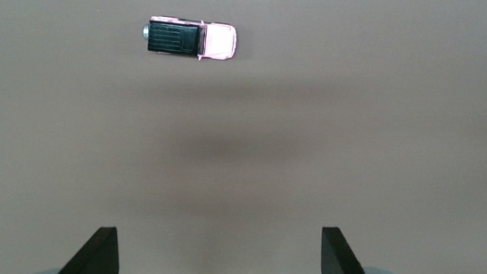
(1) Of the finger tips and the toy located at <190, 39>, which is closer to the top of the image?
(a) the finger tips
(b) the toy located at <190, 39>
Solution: b
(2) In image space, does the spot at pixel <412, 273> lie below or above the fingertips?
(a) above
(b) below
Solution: b
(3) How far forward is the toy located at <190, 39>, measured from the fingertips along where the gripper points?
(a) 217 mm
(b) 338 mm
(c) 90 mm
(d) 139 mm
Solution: b
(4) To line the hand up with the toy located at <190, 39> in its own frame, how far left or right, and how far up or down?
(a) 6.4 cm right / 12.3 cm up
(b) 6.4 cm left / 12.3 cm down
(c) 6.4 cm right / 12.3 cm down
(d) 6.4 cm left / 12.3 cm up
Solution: d
